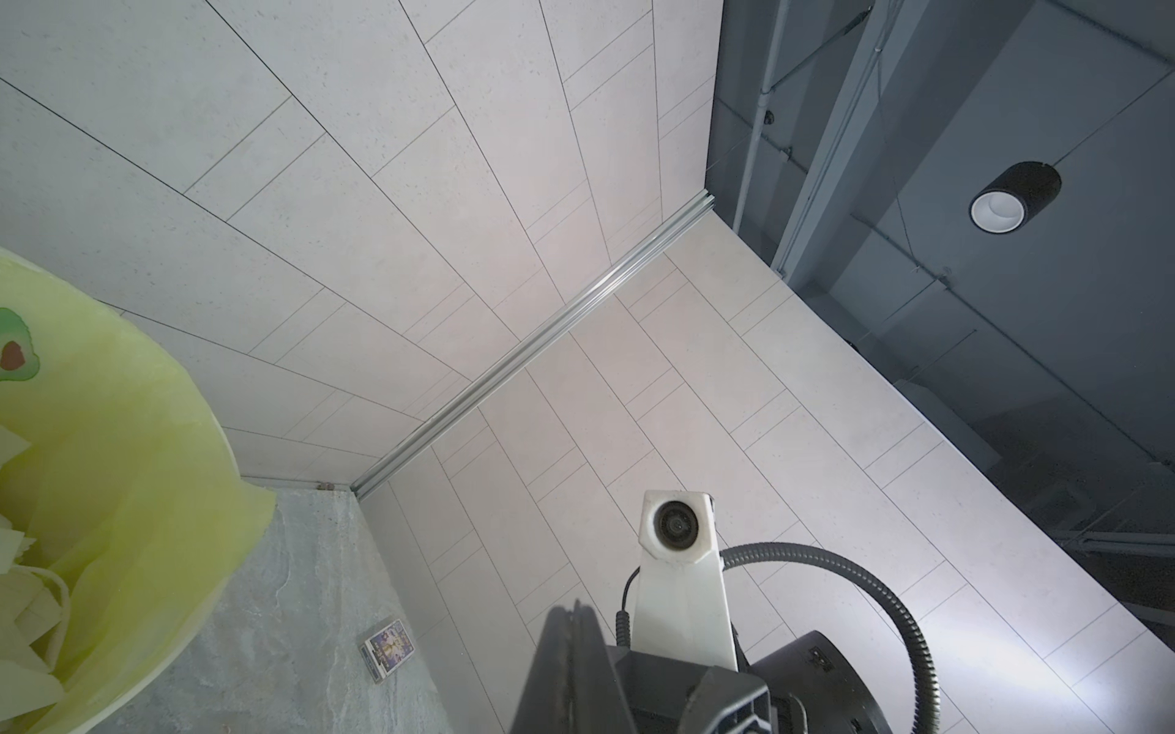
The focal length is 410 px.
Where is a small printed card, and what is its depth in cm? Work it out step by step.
Pixel: (385, 648)
Opposite edges: (367, 664), (408, 637)
Span in pixels = √((408 − 367)² + (664 − 637)²) = 49 px
Actual span ≈ 7.7 cm
Distance = focal length × actual span ÷ span in pixels = 410 × 7.7 ÷ 49 = 64.4 cm
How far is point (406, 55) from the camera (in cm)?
37.4
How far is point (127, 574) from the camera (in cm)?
23.4
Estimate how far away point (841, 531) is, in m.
0.653
